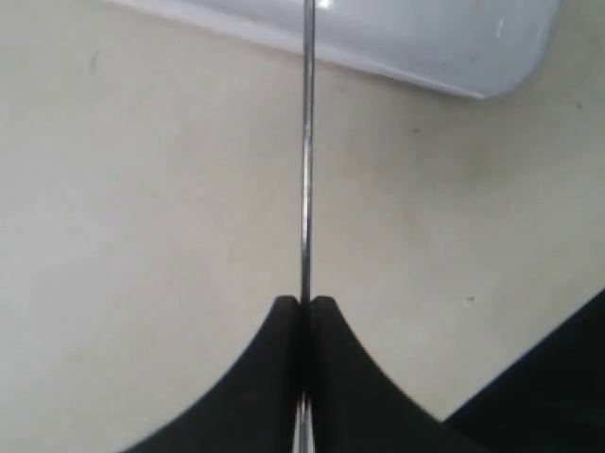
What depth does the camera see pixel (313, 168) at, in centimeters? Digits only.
19.2
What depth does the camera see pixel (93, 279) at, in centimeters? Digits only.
17.6
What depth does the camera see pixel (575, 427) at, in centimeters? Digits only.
26.4
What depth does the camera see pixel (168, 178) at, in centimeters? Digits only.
17.7
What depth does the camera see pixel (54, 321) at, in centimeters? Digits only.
17.5
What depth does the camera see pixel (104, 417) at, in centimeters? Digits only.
18.6
